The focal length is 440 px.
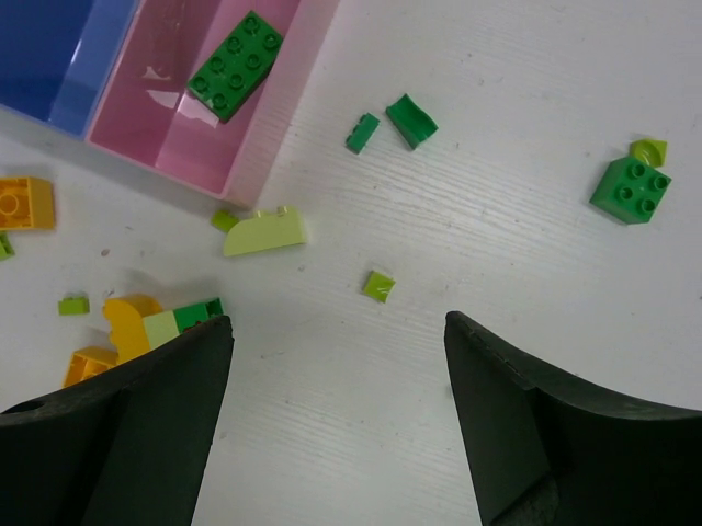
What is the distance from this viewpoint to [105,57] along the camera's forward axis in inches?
10.85

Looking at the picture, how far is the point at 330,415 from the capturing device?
28.9 centimetres

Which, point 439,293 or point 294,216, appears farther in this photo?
point 439,293

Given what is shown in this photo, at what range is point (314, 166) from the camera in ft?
0.929

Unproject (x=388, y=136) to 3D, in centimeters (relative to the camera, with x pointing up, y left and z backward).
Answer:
(8.5, -2.3, -28.3)

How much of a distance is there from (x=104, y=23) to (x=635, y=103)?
0.350 m

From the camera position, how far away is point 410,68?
281 millimetres

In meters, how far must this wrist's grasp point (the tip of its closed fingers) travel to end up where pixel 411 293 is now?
0.145

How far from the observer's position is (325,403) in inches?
11.38

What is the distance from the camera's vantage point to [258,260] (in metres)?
0.285

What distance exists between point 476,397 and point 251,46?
9.78 inches

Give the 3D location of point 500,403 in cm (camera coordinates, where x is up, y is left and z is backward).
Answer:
(-3.0, -3.2, -9.3)

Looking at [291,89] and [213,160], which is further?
[213,160]

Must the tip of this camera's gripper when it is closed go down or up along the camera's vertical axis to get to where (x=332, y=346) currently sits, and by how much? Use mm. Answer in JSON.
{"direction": "down", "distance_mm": 34}

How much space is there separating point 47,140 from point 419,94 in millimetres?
245

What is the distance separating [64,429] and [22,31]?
10.62 inches

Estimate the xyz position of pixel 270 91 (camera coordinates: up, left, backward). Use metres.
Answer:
(0.086, 0.041, -0.213)

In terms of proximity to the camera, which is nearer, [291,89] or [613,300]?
[291,89]

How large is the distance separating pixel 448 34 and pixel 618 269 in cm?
19.2

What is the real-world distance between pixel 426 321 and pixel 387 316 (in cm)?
2.6

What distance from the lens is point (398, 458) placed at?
291mm

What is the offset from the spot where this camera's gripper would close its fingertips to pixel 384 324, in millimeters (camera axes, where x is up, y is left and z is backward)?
(-20, -26, -138)

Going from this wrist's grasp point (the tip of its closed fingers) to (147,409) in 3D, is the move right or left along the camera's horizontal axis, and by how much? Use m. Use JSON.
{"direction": "left", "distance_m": 0.037}

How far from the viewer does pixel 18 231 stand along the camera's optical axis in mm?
282

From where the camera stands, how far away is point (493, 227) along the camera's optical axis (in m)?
0.286
